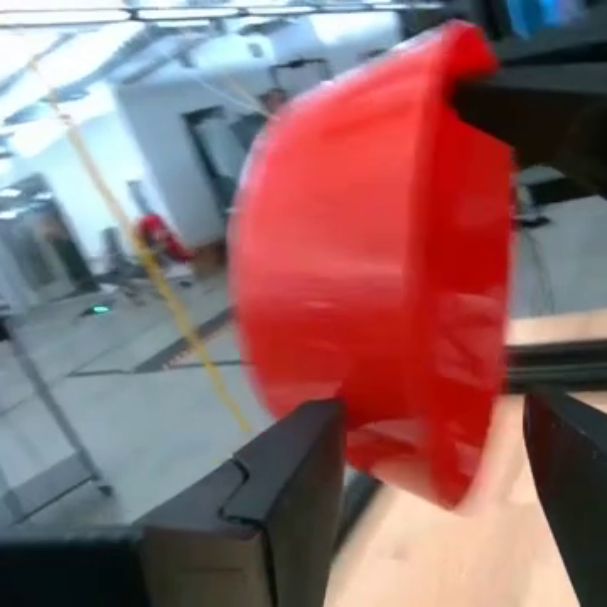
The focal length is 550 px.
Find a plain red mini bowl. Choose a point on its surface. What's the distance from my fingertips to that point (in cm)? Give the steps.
Where the fingertips would meet: pixel (429, 404), depth ≈ 11.0 cm
Plain red mini bowl: pixel (368, 238), depth ≈ 11.6 cm
Forward = object depth - fingertip depth = 11.6 - 11.0 = 0.6 cm
Right of the fingertips ≈ -1.2 cm
Down from the fingertips ≈ -3.4 cm
Distance = √(forward² + right² + down²) = √(0.6² + (-1.2)² + (-3.4)²) = 3.7 cm
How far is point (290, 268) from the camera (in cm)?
12.3
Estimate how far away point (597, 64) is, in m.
0.154
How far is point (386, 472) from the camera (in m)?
0.133
